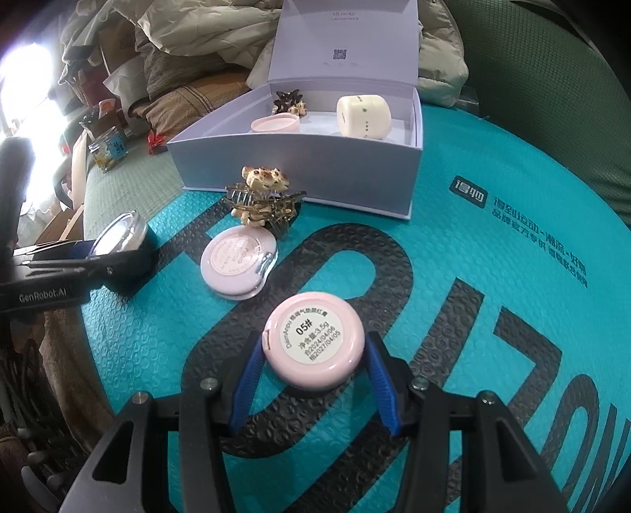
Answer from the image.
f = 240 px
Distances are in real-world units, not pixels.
Measure the spot at (162, 268) to the spot at (179, 293), straight line. The estimated distance from the spot at (179, 293) to the spot at (162, 268) is 1.3 inches.
Is the spot at (179, 293) more than 4 inches from where the picture was taken? Yes.
Give the 3D distance separating the spot at (210, 151) and the spot at (286, 219). The real-world distance between the spot at (210, 151) and the spot at (286, 219) is approximately 3.7 inches.
The spot at (348, 457) is how far from the camera? In camera coordinates, the spot at (348, 457) has a depth of 3.6 inches.
depth from camera for the spot at (210, 151) The spot at (210, 151) appears at a camera distance of 6.7 inches.
